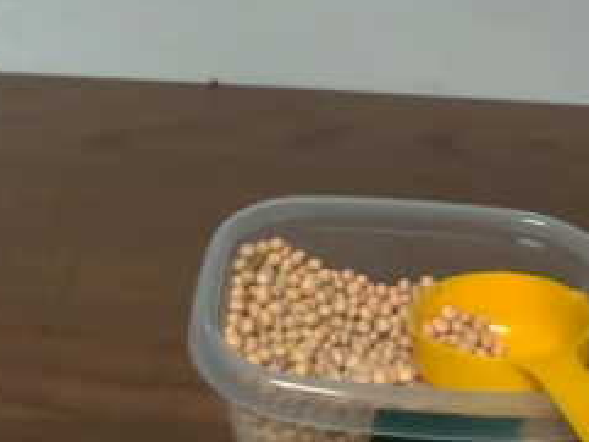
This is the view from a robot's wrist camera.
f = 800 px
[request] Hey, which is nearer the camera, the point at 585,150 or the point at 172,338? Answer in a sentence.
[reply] The closer one is the point at 172,338.
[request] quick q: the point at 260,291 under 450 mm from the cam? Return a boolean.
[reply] True
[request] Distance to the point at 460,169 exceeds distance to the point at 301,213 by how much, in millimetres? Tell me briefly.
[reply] 193 mm behind.
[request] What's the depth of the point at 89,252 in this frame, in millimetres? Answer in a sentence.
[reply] The point at 89,252 sits about 419 mm away.
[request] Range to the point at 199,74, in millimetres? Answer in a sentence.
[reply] It's roughly 610 mm from the lens.
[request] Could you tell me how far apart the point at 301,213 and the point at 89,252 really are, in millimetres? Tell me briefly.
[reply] Looks like 146 mm.
